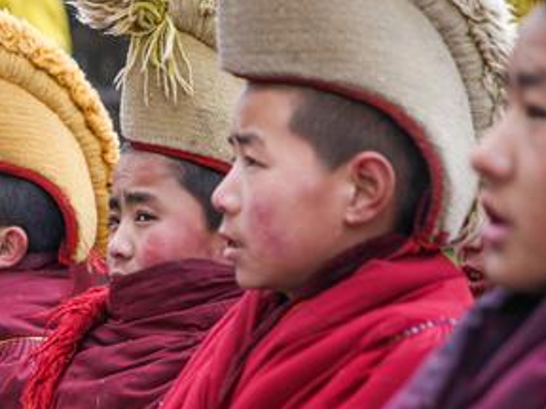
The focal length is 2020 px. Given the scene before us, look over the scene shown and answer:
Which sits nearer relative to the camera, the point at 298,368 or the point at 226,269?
the point at 298,368

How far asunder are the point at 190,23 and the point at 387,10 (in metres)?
0.88

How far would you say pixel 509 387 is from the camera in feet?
6.55

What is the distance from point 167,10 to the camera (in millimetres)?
3623

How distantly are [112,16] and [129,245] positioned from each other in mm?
429

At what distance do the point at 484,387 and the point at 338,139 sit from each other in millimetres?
791

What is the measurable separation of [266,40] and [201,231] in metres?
0.94

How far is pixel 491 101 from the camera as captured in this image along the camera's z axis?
2.92 metres

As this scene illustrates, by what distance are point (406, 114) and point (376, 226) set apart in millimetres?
160

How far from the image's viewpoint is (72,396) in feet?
11.4

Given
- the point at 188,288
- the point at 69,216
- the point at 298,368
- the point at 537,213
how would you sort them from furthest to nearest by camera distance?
the point at 69,216 > the point at 188,288 > the point at 298,368 > the point at 537,213

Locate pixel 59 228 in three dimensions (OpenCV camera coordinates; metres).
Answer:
(-0.46, 0.05, 4.32)

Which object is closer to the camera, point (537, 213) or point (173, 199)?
point (537, 213)

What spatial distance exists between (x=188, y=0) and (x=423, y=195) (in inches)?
37.2

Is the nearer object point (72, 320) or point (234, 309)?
point (234, 309)

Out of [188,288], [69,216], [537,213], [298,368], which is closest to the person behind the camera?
[537,213]

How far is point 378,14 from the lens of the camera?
2.82 meters

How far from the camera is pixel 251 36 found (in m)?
2.85

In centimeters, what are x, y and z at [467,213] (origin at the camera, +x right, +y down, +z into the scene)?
(27, 1, 287)

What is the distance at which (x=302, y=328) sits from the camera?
269 cm

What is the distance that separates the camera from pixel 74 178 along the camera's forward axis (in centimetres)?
431

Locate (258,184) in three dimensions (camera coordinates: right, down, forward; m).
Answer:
(-0.02, -0.03, 2.81)

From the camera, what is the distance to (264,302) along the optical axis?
2.90m
